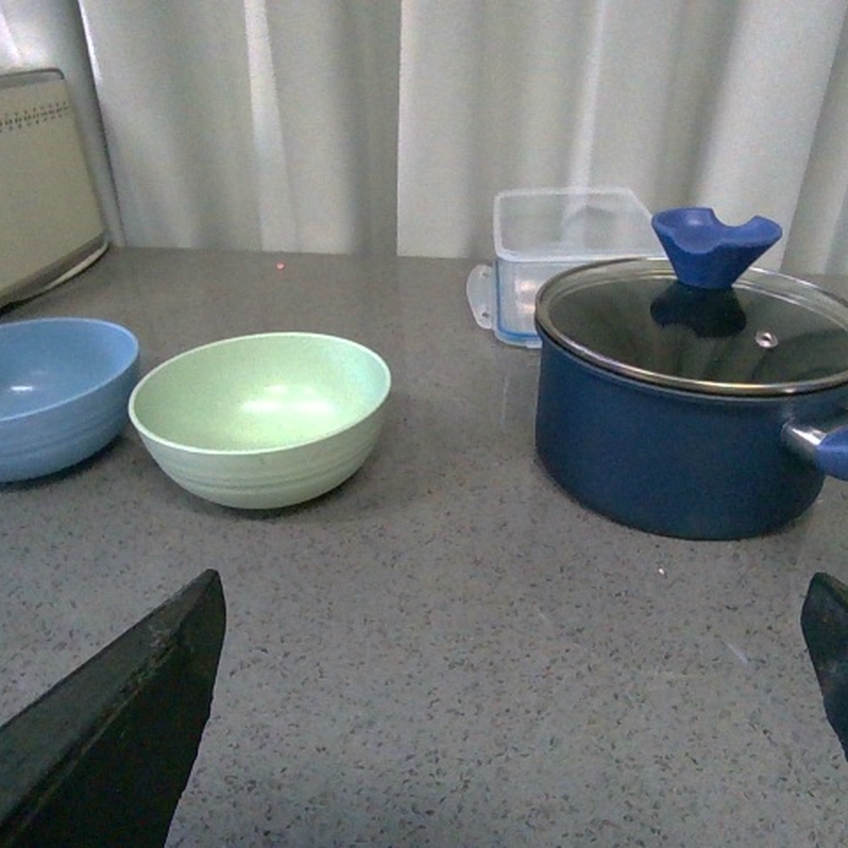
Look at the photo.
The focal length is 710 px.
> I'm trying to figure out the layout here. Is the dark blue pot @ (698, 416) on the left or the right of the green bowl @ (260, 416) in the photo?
Right
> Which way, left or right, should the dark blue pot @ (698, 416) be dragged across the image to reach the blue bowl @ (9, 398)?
Left
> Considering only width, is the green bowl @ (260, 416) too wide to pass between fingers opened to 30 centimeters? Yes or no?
No
